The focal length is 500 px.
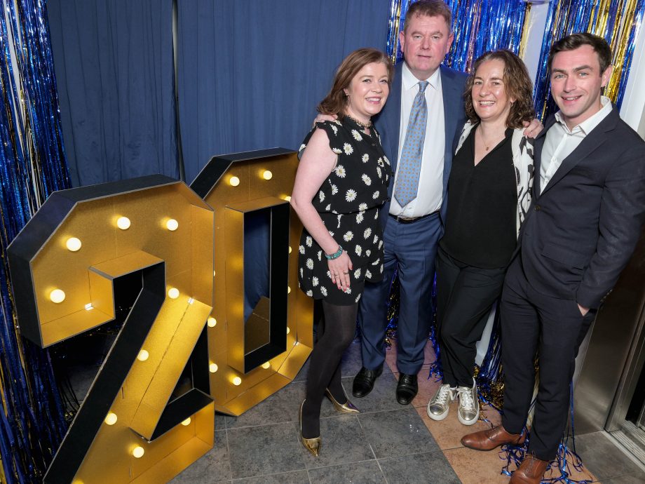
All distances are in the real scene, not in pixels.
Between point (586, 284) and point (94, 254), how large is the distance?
1639 millimetres

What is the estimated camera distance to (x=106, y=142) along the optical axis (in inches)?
89.1

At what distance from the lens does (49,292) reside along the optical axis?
1.43 m

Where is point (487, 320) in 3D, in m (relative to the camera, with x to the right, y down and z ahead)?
(0.85, 0.41, 2.57)

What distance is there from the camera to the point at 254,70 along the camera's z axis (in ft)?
7.84

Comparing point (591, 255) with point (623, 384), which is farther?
point (623, 384)

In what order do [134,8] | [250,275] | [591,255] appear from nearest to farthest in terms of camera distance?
[591,255] < [134,8] < [250,275]

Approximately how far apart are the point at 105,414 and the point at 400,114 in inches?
64.6

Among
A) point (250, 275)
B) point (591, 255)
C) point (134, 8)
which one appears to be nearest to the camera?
point (591, 255)

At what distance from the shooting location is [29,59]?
1724 mm

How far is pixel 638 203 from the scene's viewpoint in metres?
1.60

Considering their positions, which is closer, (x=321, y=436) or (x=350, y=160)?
(x=350, y=160)

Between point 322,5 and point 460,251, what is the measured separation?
1344 mm

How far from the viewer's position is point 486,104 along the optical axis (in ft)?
6.47

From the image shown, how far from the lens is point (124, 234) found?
1.62 meters

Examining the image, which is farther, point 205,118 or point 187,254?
point 205,118

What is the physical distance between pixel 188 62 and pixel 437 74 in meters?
1.12

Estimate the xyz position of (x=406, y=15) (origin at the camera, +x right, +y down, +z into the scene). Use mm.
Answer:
(361, -969, 2121)

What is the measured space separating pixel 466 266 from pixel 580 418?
3.12 feet

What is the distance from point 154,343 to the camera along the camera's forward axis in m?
1.86

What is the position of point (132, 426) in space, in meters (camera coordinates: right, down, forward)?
(-0.70, 0.68, 1.84)

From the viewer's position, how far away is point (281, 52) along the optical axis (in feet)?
7.89

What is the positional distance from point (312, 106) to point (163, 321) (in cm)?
134
